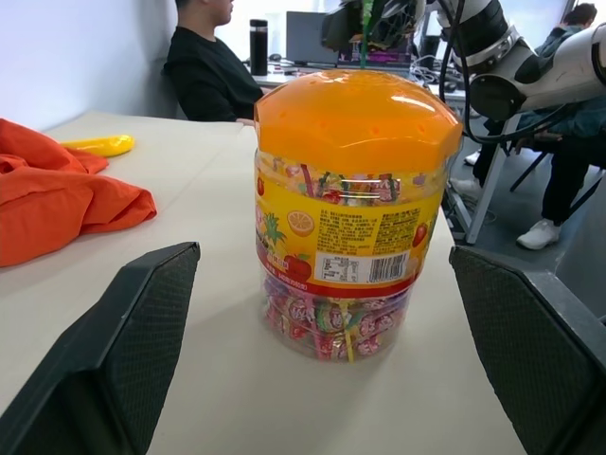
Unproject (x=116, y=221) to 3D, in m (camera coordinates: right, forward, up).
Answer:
(-0.204, 0.413, 0.008)

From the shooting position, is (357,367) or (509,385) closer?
(509,385)

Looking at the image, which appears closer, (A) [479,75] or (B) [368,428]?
(B) [368,428]

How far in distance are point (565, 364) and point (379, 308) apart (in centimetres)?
19.3

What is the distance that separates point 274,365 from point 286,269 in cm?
8.0

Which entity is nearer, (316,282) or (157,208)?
(316,282)

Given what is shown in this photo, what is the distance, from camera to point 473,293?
0.09 metres

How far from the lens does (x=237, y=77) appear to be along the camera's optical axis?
1203 millimetres

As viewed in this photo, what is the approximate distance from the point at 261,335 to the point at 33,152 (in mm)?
434

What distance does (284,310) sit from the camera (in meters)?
0.27

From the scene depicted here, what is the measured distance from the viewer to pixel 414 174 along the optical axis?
20.0 centimetres

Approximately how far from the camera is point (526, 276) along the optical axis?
0.235ft

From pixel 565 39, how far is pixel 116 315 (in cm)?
47.1

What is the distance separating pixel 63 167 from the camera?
1.666 ft

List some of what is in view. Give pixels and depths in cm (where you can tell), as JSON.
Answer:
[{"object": "person", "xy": [214, 81]}, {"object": "jar", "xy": [351, 218], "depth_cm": 20.8}]

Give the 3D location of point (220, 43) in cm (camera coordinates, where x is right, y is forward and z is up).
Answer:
(-26.2, 120.2, 60.0)

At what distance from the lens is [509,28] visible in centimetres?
38.7

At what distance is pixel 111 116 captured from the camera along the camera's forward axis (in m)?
0.84
